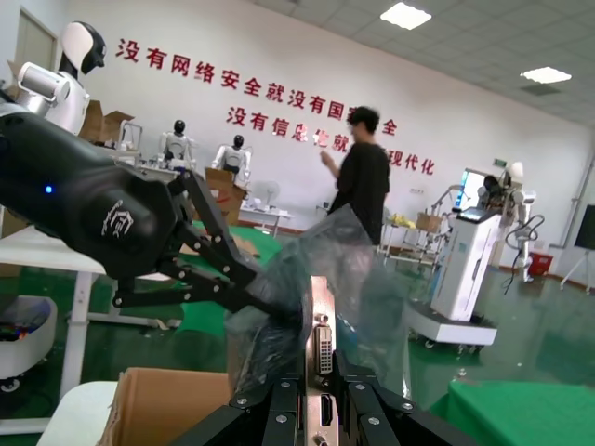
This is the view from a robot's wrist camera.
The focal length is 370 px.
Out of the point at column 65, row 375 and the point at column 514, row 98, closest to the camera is the point at column 65, row 375.
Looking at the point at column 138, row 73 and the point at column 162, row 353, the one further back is the point at column 138, row 73.
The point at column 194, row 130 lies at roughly 6.14 metres from the camera.
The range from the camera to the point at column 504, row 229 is 2.98 metres.
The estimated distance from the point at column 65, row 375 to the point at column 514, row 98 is 8.12 metres.
